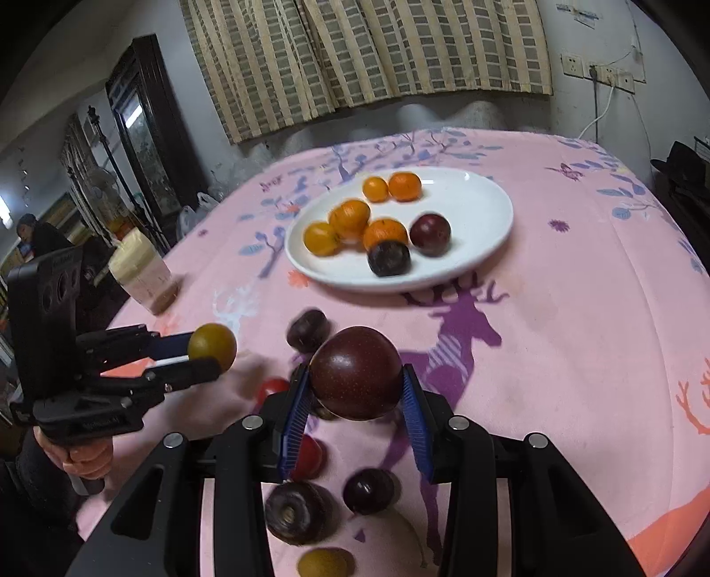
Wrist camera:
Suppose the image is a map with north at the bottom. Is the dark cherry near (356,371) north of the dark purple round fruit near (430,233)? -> Yes.
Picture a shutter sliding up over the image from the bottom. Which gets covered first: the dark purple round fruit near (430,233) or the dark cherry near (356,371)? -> The dark cherry.
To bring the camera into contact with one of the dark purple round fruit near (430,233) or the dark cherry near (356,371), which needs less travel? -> The dark cherry.
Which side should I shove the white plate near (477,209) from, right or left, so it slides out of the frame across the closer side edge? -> Left.
